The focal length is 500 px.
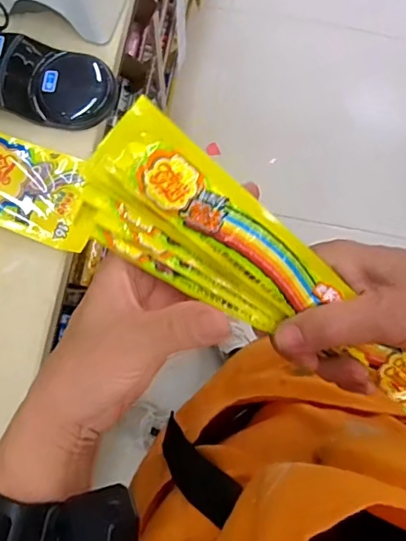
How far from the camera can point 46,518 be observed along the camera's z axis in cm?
26.7

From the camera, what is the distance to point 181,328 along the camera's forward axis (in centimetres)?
23.5

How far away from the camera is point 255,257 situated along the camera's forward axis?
0.27 m

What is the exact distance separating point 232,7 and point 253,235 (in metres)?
1.40

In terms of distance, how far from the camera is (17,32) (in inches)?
17.03

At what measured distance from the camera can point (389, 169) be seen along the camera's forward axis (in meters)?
1.56

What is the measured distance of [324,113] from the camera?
1525 mm

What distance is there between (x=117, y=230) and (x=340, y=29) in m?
1.45

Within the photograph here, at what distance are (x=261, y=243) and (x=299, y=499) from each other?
0.12m

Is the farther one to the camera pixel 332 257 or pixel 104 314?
pixel 332 257

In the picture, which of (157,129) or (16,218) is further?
(16,218)

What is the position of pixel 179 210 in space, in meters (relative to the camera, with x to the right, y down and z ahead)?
(-0.012, -0.031, 0.252)

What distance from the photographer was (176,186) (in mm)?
247

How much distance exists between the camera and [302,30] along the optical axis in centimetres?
146.5

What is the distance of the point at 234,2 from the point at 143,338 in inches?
57.61

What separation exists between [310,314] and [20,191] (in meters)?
0.28

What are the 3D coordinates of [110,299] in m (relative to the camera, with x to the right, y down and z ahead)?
(-0.049, 0.014, 0.267)

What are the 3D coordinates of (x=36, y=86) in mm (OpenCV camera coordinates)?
(-154, -170, 426)

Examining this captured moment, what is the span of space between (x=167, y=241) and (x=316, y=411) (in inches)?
8.88

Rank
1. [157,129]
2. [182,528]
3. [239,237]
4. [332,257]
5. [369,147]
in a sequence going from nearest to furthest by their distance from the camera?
1. [157,129]
2. [239,237]
3. [332,257]
4. [182,528]
5. [369,147]

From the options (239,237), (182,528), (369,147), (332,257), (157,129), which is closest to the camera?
(157,129)

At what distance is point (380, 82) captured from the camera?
4.858 feet

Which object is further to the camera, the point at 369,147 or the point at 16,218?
the point at 369,147
